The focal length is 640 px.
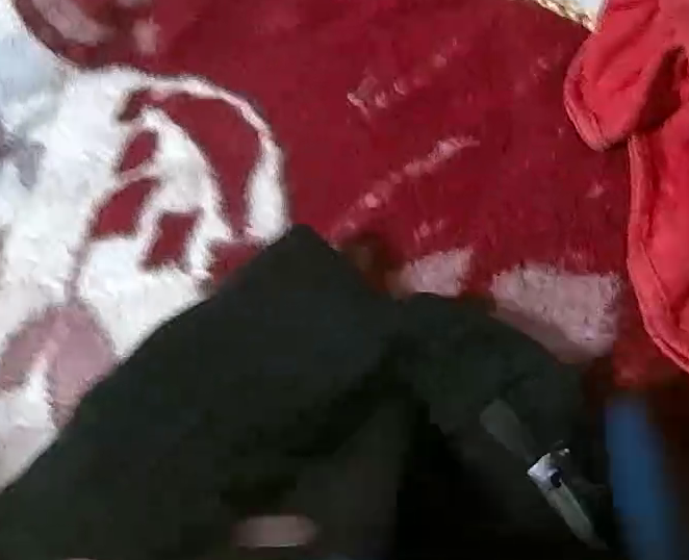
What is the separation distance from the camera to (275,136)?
0.20 metres

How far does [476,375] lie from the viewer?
0.12 m

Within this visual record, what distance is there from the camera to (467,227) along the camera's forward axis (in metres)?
0.14

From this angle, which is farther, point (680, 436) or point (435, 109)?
point (435, 109)

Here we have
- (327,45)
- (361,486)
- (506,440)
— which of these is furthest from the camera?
(327,45)

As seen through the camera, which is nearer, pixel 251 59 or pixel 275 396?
pixel 275 396

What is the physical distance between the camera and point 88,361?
0.19 metres

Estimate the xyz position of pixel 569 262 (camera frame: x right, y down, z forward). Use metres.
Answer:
(0.047, -0.003, 0.127)

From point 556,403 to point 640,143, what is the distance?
0.06 metres

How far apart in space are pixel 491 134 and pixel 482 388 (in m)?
0.07

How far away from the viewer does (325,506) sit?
0.293ft

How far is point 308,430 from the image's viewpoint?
0.13m

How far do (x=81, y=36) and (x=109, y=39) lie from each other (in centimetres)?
1.5

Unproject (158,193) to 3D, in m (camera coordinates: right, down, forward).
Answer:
(-0.064, -0.028, 0.211)

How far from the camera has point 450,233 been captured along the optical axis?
0.14 m

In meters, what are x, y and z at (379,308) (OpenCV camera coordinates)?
(0.007, 0.006, 0.133)

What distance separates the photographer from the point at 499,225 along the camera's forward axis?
0.14 m

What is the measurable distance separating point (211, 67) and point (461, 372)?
163 millimetres

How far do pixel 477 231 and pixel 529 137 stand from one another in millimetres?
30

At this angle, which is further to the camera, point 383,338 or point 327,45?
point 327,45

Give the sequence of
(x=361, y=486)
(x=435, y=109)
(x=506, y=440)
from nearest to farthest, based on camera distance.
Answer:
(x=361, y=486) → (x=506, y=440) → (x=435, y=109)

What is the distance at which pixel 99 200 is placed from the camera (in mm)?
225

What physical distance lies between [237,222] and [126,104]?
0.335 feet
